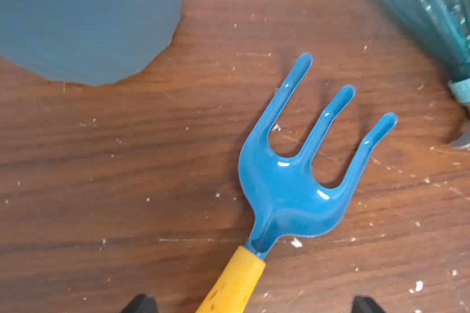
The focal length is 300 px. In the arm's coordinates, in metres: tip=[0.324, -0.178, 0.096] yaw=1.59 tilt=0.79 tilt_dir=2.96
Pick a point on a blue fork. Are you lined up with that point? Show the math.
Blue fork: at (290, 175)
Spot straight below the gripper: (226, 271)
Error right in the image ~ 0.039 m
Error up in the image ~ 0.048 m
Image right, in the arm's axes = (cos(yaw), sin(yaw)) = (cos(1.59), sin(1.59)) = (-0.019, 1.000)
Image up, in the arm's axes = (-sin(yaw), cos(yaw)) = (-1.000, -0.019)
Move = error right * image right + error up * image up = 0.039 * (-0.019, 1.000) + 0.048 * (-1.000, -0.019) = (-0.049, 0.038) m
Target = tip + move = (0.324, -0.178) + (-0.049, 0.038) = (0.275, -0.140) m
Distance to move = sqrt((-0.049)**2 + 0.038**2) = 0.062 m
Lined up (within 0.02 m)? 0.062 >= 0.02, so no
